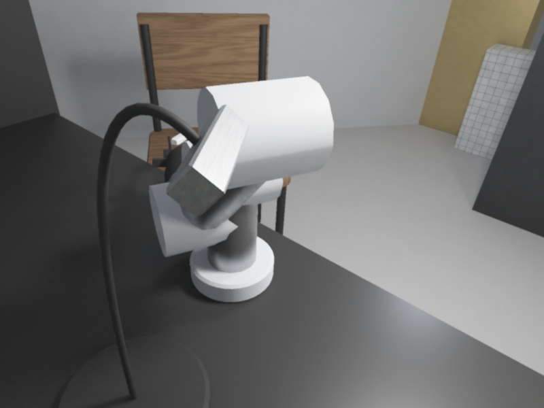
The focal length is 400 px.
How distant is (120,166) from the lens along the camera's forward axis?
87.6 cm

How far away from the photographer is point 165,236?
1.614ft

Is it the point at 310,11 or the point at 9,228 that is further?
the point at 310,11

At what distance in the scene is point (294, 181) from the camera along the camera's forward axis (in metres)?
2.084

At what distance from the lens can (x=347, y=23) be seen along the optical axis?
90.04 inches

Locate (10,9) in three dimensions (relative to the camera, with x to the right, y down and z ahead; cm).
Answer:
(-60.3, -44.8, 92.4)

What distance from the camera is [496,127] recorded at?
7.517 ft

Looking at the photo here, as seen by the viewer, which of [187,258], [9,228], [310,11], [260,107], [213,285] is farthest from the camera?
[310,11]

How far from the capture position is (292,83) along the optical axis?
37.5cm

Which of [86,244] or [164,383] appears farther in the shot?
[86,244]

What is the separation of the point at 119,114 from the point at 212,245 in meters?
0.336

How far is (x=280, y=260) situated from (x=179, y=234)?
0.209m

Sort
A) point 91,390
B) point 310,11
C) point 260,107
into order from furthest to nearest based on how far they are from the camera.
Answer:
point 310,11
point 91,390
point 260,107

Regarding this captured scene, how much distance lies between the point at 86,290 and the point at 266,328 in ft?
0.879

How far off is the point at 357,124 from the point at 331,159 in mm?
520

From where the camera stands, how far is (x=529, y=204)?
1.765 meters

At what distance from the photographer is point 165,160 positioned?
67.8cm

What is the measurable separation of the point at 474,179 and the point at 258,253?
1.942m

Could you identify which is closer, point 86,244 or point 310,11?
point 86,244

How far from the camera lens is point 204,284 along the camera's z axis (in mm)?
568

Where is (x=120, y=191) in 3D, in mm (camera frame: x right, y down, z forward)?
(-302, -25, 796)

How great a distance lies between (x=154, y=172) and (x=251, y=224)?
40.2 centimetres

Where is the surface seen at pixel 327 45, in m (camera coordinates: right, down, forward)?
(0.323, -0.925, 2.335)
